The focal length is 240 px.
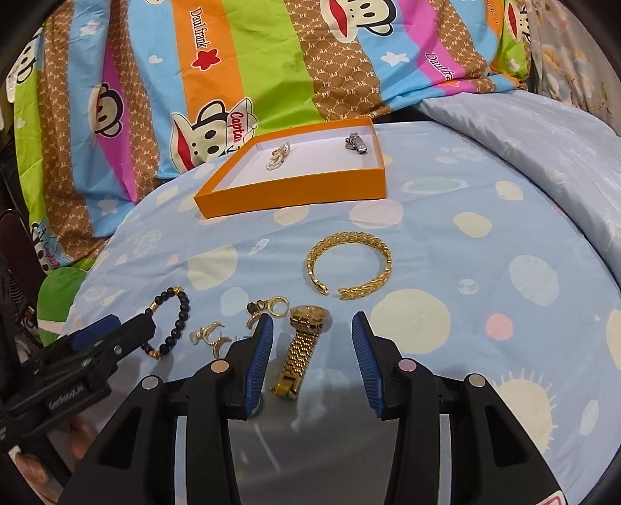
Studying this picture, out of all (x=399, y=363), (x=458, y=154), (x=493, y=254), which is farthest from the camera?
(x=458, y=154)

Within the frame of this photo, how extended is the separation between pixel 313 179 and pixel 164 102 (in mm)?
475

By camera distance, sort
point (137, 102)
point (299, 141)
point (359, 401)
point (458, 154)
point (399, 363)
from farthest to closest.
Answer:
point (137, 102)
point (299, 141)
point (458, 154)
point (359, 401)
point (399, 363)

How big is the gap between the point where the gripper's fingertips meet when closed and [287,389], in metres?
0.04

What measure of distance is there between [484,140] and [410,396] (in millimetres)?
355

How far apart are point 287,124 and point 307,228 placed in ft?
1.14

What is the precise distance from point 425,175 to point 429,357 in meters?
0.20

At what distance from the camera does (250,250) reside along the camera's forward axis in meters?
0.20

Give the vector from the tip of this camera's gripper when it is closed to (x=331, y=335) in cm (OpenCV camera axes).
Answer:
(1.0, 0.7, 0.7)

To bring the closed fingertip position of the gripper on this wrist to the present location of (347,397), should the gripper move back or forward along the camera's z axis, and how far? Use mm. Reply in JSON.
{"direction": "back", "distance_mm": 21}

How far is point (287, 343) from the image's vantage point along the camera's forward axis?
0.455 ft

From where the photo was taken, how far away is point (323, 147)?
34.0 cm

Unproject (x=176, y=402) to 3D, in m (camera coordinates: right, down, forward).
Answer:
(-0.046, 0.048, 0.062)

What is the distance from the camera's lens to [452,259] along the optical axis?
0.491 ft

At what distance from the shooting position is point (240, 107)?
16.58 inches

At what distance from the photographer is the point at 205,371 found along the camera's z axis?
0.234ft

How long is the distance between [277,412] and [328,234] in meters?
0.14

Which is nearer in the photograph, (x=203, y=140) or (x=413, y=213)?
(x=413, y=213)

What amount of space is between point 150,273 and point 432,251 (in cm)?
27.5

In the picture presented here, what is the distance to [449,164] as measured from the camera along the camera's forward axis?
0.24m

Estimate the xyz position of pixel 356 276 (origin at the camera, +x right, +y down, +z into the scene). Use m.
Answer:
(0.030, 0.010, 0.161)

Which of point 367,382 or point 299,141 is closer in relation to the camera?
point 367,382

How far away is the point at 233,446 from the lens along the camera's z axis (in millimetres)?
99

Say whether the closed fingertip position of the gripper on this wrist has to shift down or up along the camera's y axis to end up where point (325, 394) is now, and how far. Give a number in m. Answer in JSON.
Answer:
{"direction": "down", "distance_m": 0.033}

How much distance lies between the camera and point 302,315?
0.14 m

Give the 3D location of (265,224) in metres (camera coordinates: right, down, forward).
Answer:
(-0.045, -0.035, 0.226)

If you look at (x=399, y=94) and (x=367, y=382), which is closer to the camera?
(x=367, y=382)
